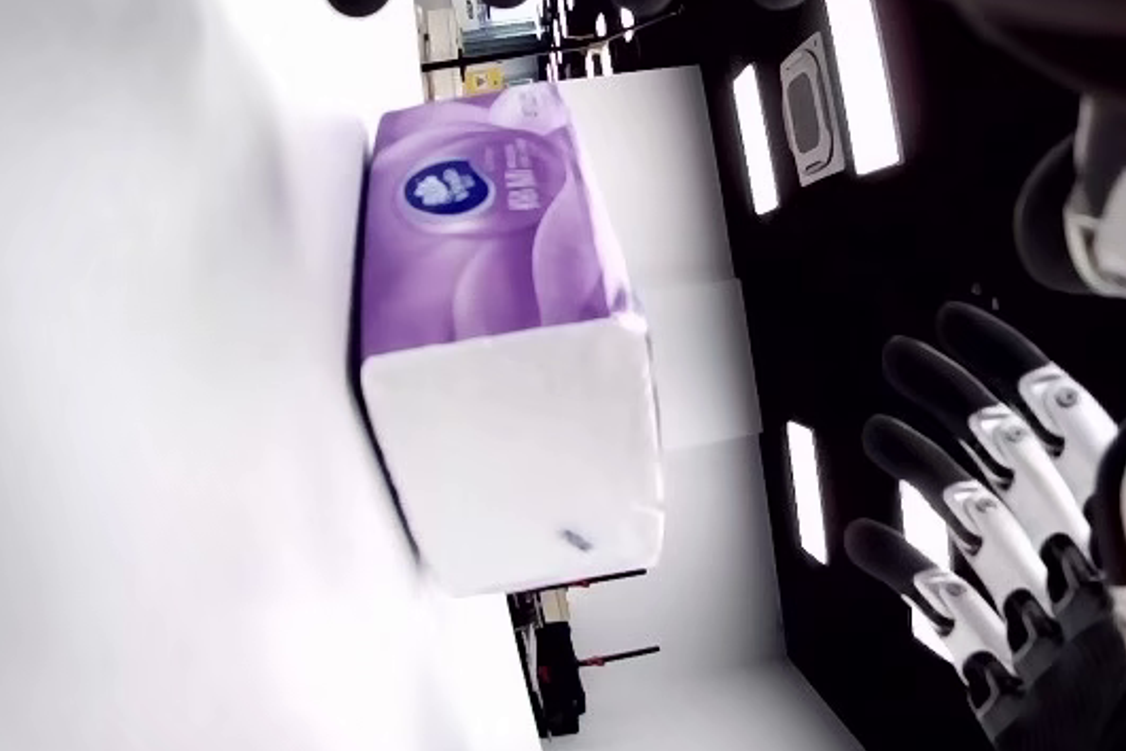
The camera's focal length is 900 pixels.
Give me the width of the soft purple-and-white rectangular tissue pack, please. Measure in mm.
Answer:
66 mm
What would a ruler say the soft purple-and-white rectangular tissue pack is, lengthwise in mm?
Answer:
156 mm
